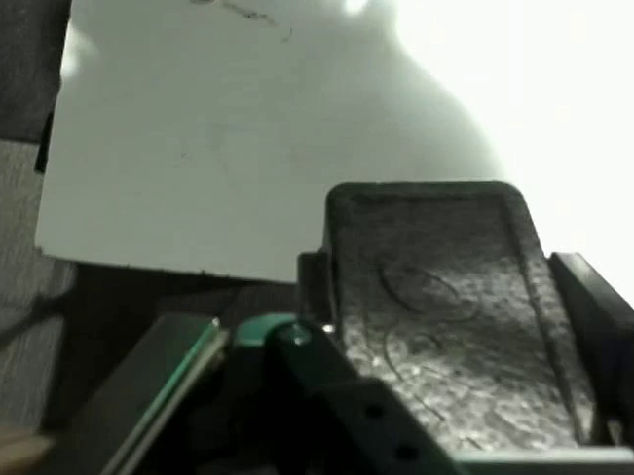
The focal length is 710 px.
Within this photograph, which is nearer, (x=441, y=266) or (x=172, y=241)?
(x=441, y=266)

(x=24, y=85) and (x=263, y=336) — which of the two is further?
(x=24, y=85)

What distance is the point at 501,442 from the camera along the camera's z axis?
12.6 centimetres

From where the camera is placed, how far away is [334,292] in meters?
0.142

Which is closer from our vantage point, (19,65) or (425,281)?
(425,281)

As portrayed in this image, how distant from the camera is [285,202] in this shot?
335 mm

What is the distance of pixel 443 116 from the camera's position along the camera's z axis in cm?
33.3

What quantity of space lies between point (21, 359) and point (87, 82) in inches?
43.72

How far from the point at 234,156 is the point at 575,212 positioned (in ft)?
0.523

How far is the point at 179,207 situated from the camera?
1.115 ft

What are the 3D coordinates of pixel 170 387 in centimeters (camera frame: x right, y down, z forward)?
(-2.1, 2.2, 10.5)

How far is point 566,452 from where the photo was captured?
0.098 meters

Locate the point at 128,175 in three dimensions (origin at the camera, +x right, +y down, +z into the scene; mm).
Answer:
(-91, -30, 345)

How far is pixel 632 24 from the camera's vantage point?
33.0 cm

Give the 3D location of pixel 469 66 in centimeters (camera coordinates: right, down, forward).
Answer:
(7.2, -8.1, 33.5)

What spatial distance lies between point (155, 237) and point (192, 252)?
0.064 ft

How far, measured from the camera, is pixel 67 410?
4.295 feet

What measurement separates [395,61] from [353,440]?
27.4 cm

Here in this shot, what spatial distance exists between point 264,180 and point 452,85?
9.9cm

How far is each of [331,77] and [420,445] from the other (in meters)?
0.273

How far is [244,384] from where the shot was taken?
0.119m
